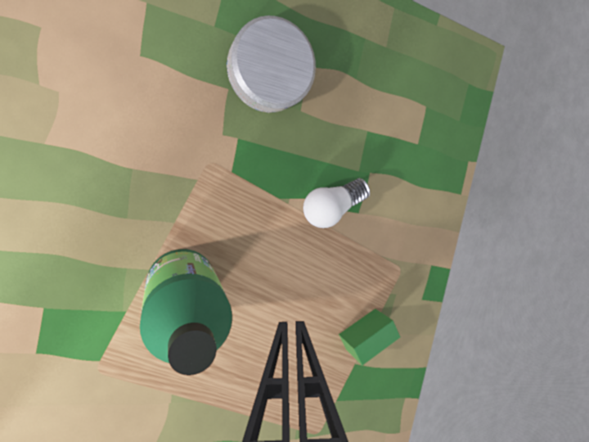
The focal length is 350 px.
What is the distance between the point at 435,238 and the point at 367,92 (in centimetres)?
21.4

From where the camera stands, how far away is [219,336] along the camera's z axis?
260 mm

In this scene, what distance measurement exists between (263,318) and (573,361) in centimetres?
246.3

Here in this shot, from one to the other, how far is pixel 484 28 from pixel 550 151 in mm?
706

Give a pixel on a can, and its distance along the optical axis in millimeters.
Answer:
(271, 64), 338 millimeters

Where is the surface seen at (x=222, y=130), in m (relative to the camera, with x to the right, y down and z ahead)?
(-0.074, -0.093, 0.365)

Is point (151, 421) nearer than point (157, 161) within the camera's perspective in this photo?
No

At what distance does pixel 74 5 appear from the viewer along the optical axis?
308 millimetres

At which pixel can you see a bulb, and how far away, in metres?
(334, 202), 0.372 metres

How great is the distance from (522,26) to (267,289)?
186.5 cm

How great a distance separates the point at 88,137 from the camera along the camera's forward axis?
0.33 metres

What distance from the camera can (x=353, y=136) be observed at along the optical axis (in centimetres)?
41.7

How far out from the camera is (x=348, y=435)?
475mm

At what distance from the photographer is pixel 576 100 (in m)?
1.78

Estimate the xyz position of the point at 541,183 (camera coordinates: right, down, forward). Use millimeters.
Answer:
(1247, -188, 1781)

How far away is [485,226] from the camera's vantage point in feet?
5.54

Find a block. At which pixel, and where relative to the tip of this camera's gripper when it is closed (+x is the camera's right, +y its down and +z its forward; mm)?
(369,336), offset (90, 95, 279)

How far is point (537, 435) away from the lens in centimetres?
204.7

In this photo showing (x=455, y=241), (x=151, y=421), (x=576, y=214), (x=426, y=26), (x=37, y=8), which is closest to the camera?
(x=37, y=8)

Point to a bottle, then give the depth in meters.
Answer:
(184, 312), 0.244 meters

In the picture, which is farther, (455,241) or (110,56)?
(455,241)
